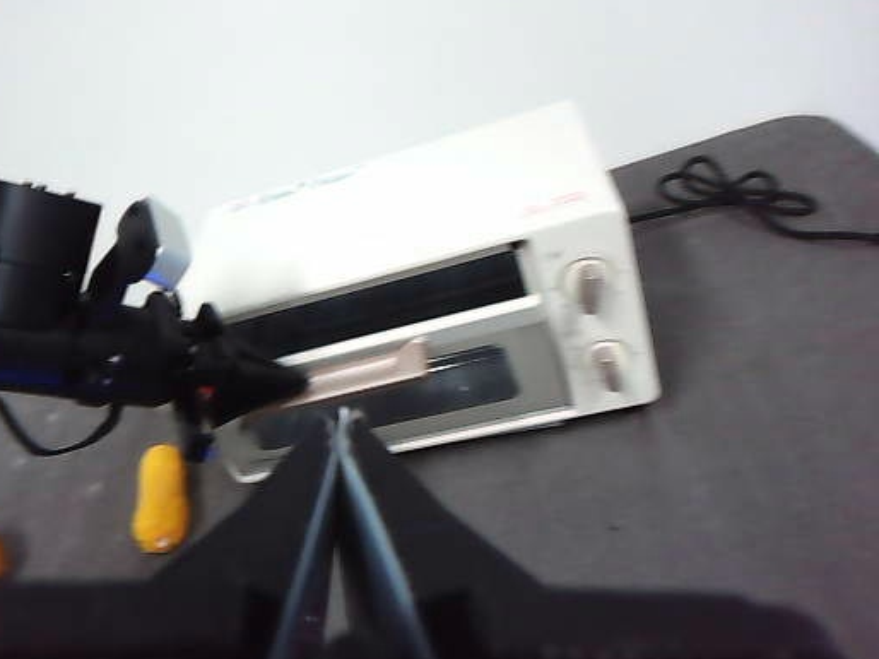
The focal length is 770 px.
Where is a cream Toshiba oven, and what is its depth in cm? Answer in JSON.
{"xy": [452, 279], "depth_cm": 54.6}
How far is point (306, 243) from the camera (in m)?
0.62
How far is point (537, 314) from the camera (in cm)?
55.8
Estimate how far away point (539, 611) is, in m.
0.06
